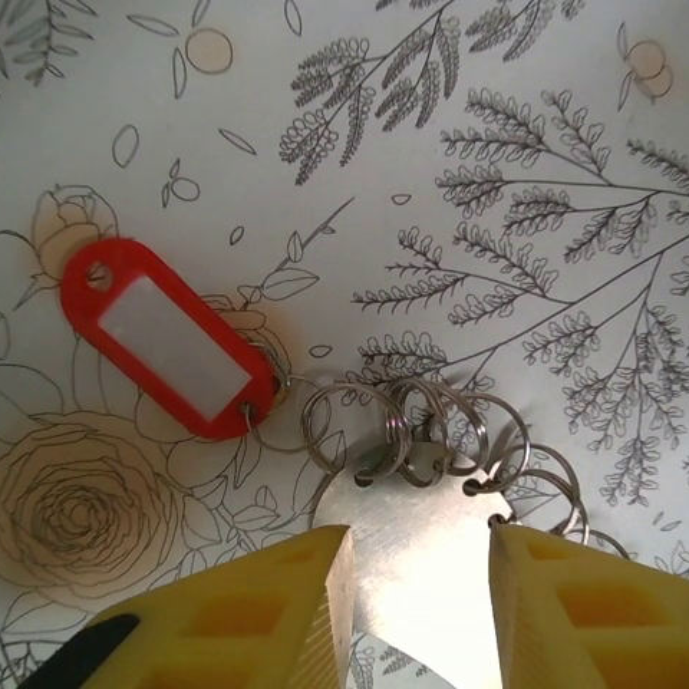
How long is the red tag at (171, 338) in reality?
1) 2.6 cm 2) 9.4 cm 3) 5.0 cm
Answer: 3
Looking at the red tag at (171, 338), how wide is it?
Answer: 2.2 cm.
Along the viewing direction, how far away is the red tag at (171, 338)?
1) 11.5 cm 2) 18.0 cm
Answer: 1
